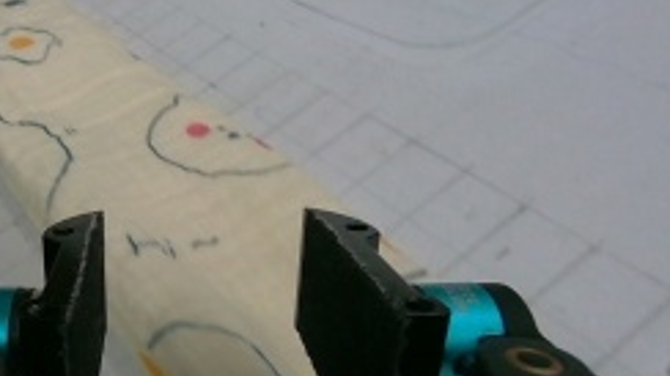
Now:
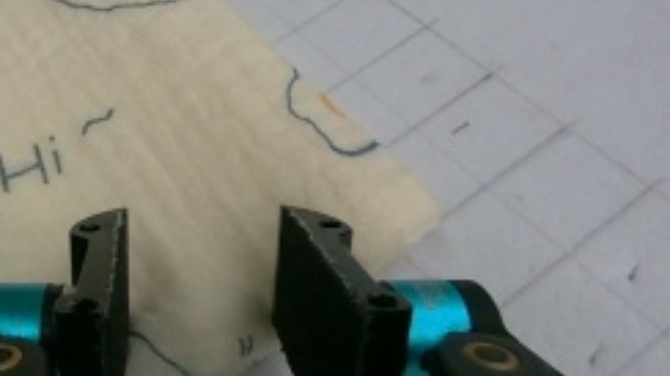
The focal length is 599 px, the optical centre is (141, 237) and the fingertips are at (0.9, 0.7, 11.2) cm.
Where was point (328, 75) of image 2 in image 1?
[386, 218]
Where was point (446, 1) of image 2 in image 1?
[480, 148]
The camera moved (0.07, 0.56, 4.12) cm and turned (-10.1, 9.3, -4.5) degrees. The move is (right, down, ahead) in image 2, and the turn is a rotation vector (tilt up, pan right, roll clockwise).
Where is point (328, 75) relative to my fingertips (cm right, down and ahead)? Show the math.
In image 1: (386, 218)
Lens distortion: small
Without the rotation = (386, 218) rotated by (10.1, -9.3, 4.5) degrees = (287, 129)
Shift in y = 129 - 75 = 54 px
Pixels from centre = 129 - 237 = -108 px
Depth = (focal length * move down - pixels from centre * move ahead) / shift = (599 * 0.56 - (-108) * 4.12) / 54 = (335.44 - (-444.96)) / 54 = 780.4 / 54 = 14.5 cm
Right of the camera = (x - centre x) * depth / focal length = (328 - 141) * 14.5 / 599 = 4.5 cm
Down from the camera = (y - centre y) * depth / focal length = (75 - 237) * 14.5 / 599 = -3.9 cm
Offset = (right, down, depth) - fingertips = (4.5, -3.9, 14.5) - (0.9, 0.7, 11.2) = (3.6, -4.6, 3.3) cm
Between the fingers? no
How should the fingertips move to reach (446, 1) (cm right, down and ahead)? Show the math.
In image 1: (480, 148)
Lens distortion: small
Without the rotation = (480, 148) rotated by (10.1, -9.3, 4.5) degrees = (381, 70)
Shift in y = 70 - 1 = 69 px
Pixels from centre = 70 - 237 = -167 px
Depth = (focal length * move down - pixels from centre * move ahead) / shift = (599 * 0.56 - (-167) * 4.12) / 69 = (335.44 - (-688.04)) / 69 = 1023.48 / 69 = 14.8 cm
Right of the camera = (x - centre x) * depth / focal length = (446 - 141) * 14.8 / 599 = 7.5 cm
Down from the camera = (y - centre y) * depth / focal length = (1 - 237) * 14.8 / 599 = -5.8 cm
Offset = (right, down, depth) - fingertips = (7.5, -5.8, 14.8) - (0.9, 0.7, 11.2) = (6.6, -6.5, 3.6) cm
Between the fingers? no
